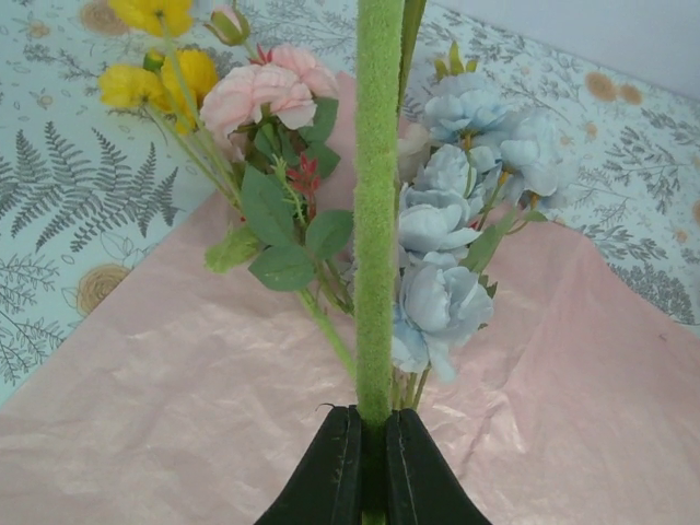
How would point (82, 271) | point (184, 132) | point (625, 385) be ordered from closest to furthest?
point (82, 271) < point (184, 132) < point (625, 385)

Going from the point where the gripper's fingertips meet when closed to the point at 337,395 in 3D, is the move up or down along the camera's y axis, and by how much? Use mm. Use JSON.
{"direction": "down", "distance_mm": 59}

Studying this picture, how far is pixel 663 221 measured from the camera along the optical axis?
46.6cm

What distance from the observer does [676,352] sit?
413mm

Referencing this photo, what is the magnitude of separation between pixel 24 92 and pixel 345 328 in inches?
11.63

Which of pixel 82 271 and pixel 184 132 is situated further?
pixel 184 132

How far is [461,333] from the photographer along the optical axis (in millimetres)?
258

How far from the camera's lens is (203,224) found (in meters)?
0.353

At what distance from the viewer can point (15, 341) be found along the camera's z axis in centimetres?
29.9

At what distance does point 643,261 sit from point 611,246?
0.036 m

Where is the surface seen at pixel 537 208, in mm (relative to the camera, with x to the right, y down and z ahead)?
(165, -47, 409)

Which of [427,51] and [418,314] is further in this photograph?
[427,51]

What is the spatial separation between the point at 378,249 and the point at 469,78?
28.6 centimetres

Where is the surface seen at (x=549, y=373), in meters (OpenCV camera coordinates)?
(0.161, 0.089, 0.375)

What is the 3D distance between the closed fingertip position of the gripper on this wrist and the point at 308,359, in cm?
24.6

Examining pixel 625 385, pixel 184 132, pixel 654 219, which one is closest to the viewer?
pixel 184 132

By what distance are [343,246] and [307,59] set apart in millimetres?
145

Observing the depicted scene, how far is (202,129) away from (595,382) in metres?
0.362

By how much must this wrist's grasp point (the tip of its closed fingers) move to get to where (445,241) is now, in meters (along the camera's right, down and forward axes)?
(0.055, -0.048, 0.201)

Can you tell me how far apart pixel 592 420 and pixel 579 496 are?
5.9 centimetres

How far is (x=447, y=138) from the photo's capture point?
0.327 m

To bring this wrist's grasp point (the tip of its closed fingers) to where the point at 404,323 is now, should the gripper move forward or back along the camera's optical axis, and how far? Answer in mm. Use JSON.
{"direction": "forward", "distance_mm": 169}

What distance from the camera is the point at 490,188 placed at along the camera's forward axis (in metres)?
0.330

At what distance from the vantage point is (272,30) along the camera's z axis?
432 millimetres

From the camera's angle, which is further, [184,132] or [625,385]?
[625,385]

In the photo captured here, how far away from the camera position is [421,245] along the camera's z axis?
0.292 metres

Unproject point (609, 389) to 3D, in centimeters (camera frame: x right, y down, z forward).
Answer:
(21.6, 10.6, 38.4)
